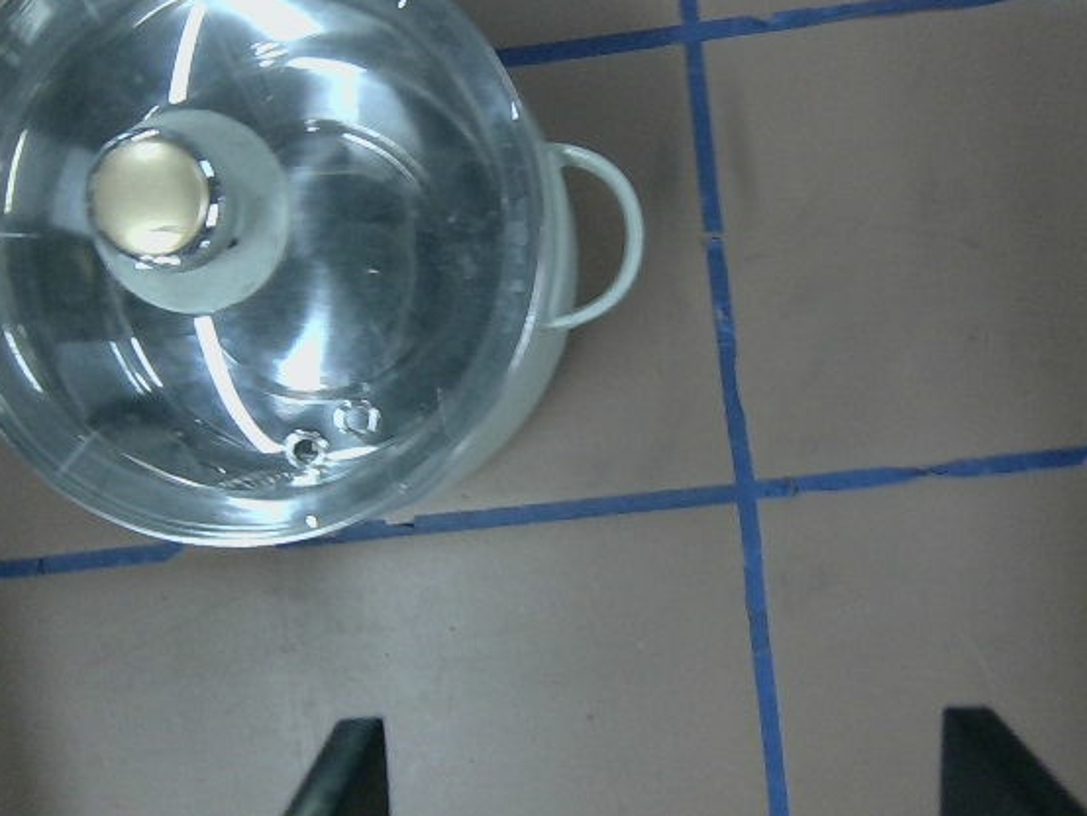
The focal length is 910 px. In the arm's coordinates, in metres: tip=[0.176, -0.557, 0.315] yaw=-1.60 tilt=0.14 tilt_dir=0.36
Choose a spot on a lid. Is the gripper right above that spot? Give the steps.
Lid: at (254, 236)
Going straight down, the gripper lands at: (650, 534)
Gap right in the image ≈ -0.131 m
Gap up in the image ≈ 0.121 m
Image right, in the arm's axes = (cos(yaw), sin(yaw)) = (cos(-1.60), sin(-1.60)) = (-0.029, -1.000)
Image up, in the arm's axes = (-sin(yaw), cos(yaw)) = (1.000, -0.029)
Move = gap right × image right + gap up × image up = -0.131 × (-0.029, -1.000) + 0.121 × (1.000, -0.029) = (0.125, 0.127) m
Goal = tip + move = (0.176, -0.557) + (0.125, 0.127) = (0.301, -0.430) m
Distance to move = √(0.125² + 0.127²) = 0.178 m
Lined up (within 0.02 m)? 0.178 ≥ 0.02, so no
